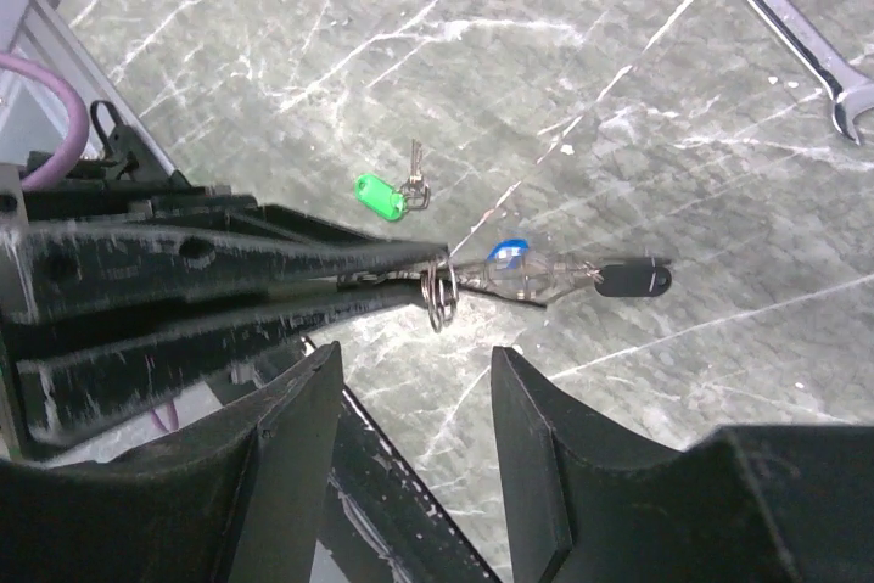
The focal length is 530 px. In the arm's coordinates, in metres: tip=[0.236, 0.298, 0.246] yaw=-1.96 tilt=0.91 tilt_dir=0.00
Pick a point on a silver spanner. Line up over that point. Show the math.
Silver spanner: pixel (860, 94)
Going straight down, the gripper lands at: (579, 301)
Gap right in the image ≈ 0.151 m
Gap up in the image ≈ 0.118 m
Image right, in the arm's axes = (cos(yaw), sin(yaw)) = (cos(-1.96), sin(-1.96)) = (-0.379, -0.925)
Image up, in the arm's axes = (-sin(yaw), cos(yaw)) = (0.925, -0.379)
Move = gap right × image right + gap up × image up = 0.151 × (-0.379, -0.925) + 0.118 × (0.925, -0.379) = (0.052, -0.184) m
Goal = tip + move = (0.236, 0.298) + (0.052, -0.184) = (0.288, 0.114) m
Distance to move = √(0.052² + (-0.184)²) = 0.191 m
Lined up already (within 0.02 m)? 0.191 ≥ 0.02, so no
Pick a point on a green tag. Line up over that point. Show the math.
Green tag: pixel (380, 197)
Going straight down, the gripper lands at: (579, 301)
Gap right in the image ≈ -0.150 m
Gap up in the image ≈ 0.076 m
Image right, in the arm's axes = (cos(yaw), sin(yaw)) = (cos(-1.96), sin(-1.96)) = (-0.379, -0.925)
Image up, in the arm's axes = (-sin(yaw), cos(yaw)) = (0.925, -0.379)
Move = gap right × image right + gap up × image up = -0.150 × (-0.379, -0.925) + 0.076 × (0.925, -0.379) = (0.127, 0.110) m
Goal = tip + move = (0.236, 0.298) + (0.127, 0.110) = (0.363, 0.408) m
Distance to move = √(0.127² + 0.110²) = 0.168 m
Lined up already (within 0.02 m)? 0.168 ≥ 0.02, so no
